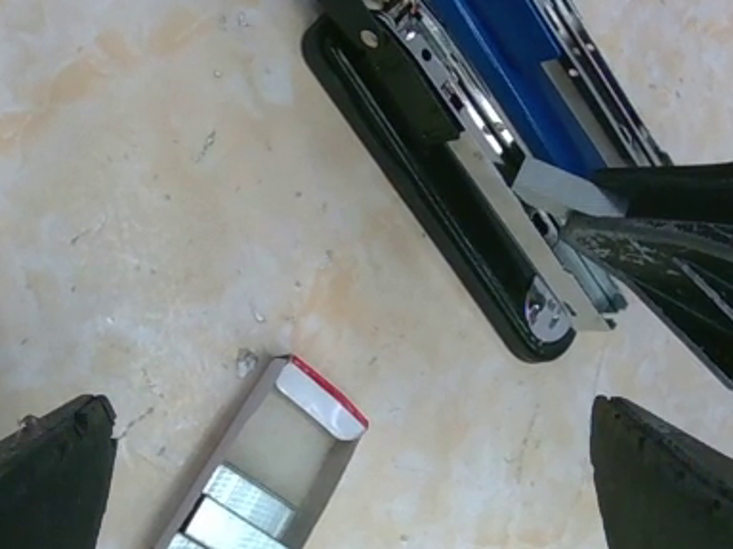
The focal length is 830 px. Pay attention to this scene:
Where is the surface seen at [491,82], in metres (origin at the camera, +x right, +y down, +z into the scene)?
(0.046, -0.070, 0.308)

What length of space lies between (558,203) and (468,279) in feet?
0.150

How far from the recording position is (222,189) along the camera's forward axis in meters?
0.241

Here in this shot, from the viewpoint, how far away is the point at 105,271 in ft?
0.717

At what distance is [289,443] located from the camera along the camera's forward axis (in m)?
0.251

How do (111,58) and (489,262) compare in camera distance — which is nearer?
(111,58)

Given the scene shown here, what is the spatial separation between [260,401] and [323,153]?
0.081 m

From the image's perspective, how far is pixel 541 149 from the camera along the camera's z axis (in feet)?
1.050

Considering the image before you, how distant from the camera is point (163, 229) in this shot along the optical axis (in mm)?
229

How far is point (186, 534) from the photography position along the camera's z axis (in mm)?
222

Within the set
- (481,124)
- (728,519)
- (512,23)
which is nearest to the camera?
(728,519)

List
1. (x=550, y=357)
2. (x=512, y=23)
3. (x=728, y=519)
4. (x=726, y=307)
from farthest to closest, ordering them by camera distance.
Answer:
(x=550, y=357), (x=512, y=23), (x=726, y=307), (x=728, y=519)

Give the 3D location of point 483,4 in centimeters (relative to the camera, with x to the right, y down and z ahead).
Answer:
(4.0, -9.3, 28.9)

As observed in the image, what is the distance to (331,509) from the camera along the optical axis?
0.263 meters

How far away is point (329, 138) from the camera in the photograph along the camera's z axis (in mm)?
265

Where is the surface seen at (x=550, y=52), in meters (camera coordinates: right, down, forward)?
(0.064, -0.077, 0.292)

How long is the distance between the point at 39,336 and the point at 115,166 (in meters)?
0.049

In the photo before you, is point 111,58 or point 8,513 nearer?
point 8,513

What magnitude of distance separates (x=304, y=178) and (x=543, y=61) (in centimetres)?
10.1

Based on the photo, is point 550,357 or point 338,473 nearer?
point 338,473

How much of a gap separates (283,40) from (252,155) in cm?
3.7

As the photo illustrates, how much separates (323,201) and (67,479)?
15.5 cm

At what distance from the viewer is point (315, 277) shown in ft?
0.855
